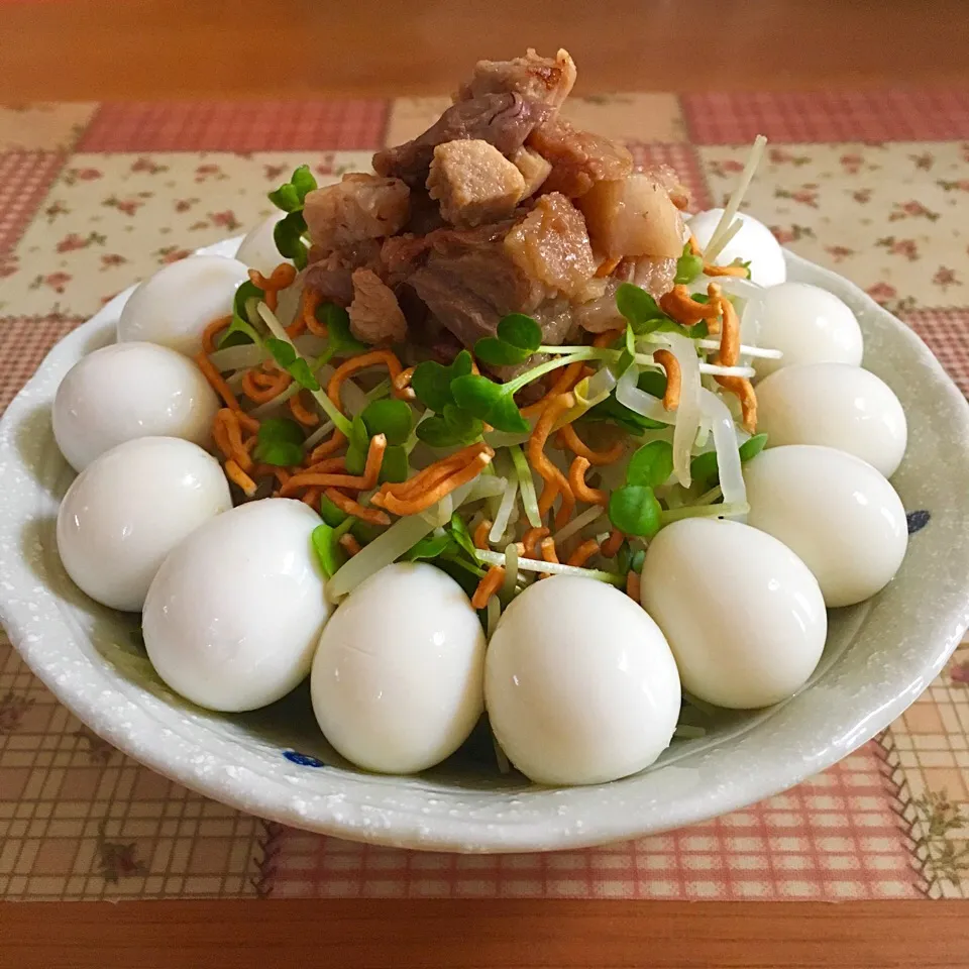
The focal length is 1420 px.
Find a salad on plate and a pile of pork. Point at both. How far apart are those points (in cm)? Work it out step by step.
Salad on plate: at (489, 455), depth ~ 34.5 cm
Pile of pork: at (495, 219), depth ~ 34.7 cm
Gap across the image ~ 5.8 cm
Depth gap = 34.7 - 34.5 = 0.2 cm
Distance = sqrt(gap across the image**2 + depth gap**2) = sqrt(5.8**2 + 0.2**2) = 5.8 cm
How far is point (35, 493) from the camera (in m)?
0.384
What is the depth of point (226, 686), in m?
0.330
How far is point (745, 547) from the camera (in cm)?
33.5
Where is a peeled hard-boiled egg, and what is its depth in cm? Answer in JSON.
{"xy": [579, 684], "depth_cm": 31.3}
